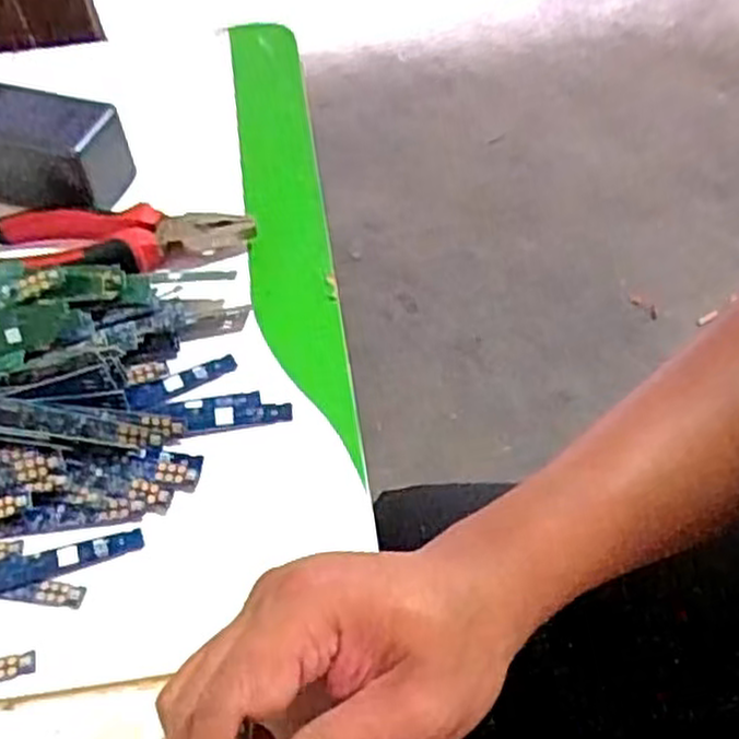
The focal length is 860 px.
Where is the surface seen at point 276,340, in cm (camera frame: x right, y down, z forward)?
(-11.6, -3.4, 108.4)

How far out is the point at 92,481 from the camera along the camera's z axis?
0.41 m

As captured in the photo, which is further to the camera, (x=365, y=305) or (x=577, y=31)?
(x=577, y=31)

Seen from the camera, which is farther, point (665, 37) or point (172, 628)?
point (665, 37)

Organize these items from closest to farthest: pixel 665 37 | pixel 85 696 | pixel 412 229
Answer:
pixel 85 696 → pixel 412 229 → pixel 665 37

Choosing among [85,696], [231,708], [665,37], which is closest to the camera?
[231,708]

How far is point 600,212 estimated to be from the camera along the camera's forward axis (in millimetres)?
1670

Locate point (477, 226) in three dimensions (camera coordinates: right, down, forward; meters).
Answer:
(0.197, -0.256, 1.625)

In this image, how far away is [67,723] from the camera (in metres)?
0.33

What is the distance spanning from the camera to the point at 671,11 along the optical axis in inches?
74.36

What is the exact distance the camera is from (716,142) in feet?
5.59

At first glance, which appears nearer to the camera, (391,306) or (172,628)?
(172,628)

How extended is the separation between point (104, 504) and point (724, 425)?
0.28m

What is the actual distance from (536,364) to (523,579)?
103.5 cm

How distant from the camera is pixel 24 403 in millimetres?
419

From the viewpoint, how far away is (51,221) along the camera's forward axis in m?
0.51

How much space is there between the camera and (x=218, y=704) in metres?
0.25

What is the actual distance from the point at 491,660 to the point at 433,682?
0.03 meters

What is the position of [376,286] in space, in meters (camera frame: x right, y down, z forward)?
(0.012, -0.129, 1.412)

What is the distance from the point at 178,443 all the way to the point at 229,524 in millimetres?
52

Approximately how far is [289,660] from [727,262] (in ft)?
4.79

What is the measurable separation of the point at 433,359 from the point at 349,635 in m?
1.10

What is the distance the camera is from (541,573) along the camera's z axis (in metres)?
0.31
